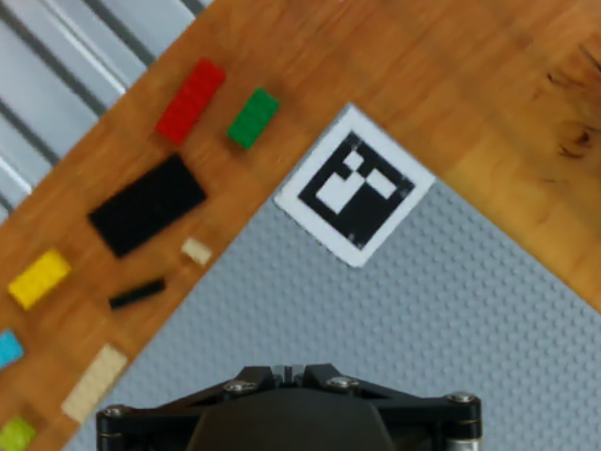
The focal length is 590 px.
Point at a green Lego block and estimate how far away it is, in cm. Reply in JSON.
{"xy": [257, 113], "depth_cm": 33.4}
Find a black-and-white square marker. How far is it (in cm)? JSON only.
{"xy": [359, 183], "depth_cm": 34.5}
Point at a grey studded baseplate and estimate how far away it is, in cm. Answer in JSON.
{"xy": [438, 321], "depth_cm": 35.7}
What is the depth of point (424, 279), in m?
0.354
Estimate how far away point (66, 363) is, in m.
0.361
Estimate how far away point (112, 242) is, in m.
0.348
